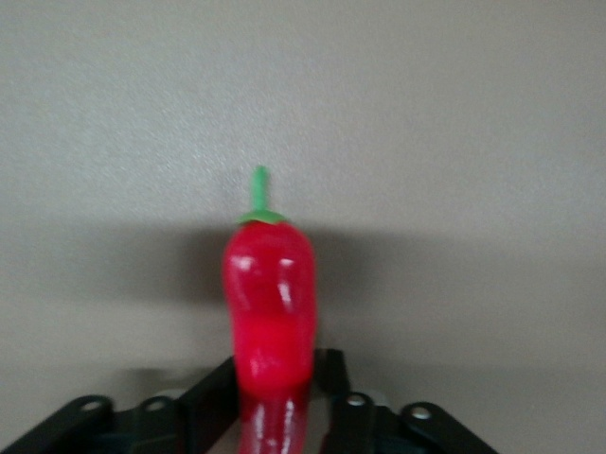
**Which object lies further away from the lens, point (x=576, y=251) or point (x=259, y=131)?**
point (x=576, y=251)

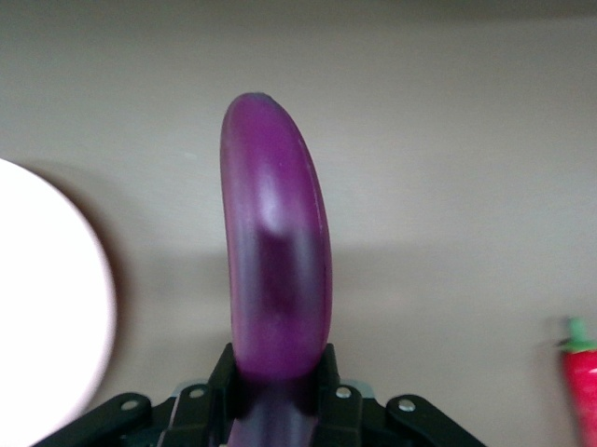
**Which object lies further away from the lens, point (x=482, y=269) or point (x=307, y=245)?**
point (x=482, y=269)

